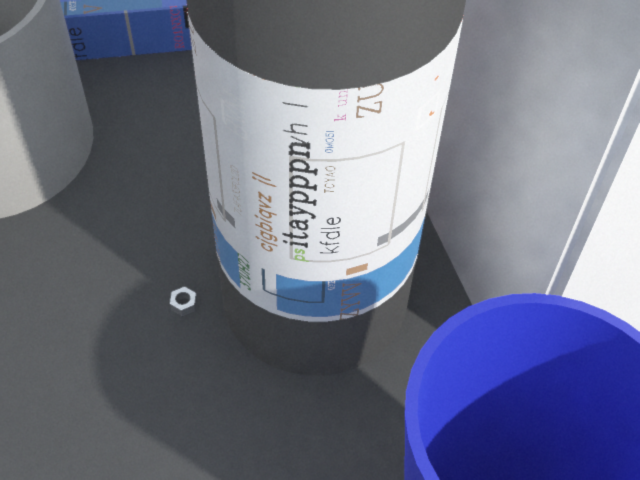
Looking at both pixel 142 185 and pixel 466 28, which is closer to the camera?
pixel 466 28

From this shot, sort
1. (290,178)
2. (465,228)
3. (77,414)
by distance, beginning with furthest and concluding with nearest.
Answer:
(465,228)
(77,414)
(290,178)

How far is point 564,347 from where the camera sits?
0.242 m

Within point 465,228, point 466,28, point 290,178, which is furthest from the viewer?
point 465,228

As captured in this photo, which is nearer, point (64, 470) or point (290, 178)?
point (290, 178)

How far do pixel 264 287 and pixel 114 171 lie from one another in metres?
0.134

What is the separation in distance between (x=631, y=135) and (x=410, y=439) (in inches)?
3.82

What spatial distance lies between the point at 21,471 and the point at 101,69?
0.209 metres

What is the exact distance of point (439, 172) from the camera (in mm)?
361

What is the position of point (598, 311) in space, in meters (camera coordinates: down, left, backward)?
(0.019, -0.073, -0.229)

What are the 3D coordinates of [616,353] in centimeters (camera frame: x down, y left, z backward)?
(3.0, -7.8, -23.2)

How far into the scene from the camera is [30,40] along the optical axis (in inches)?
13.00

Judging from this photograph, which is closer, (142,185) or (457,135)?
(457,135)

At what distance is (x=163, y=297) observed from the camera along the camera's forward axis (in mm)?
358

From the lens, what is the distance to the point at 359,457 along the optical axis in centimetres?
31.9

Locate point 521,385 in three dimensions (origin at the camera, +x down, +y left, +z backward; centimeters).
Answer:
(4.3, -5.9, -25.9)

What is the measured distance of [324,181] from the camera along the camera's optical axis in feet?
0.807

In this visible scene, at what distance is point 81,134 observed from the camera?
390mm

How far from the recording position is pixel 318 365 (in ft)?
1.089

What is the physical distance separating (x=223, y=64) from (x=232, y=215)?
0.211 feet

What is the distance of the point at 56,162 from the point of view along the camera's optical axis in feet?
1.239

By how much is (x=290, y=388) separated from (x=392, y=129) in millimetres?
135

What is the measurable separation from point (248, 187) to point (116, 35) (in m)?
0.209
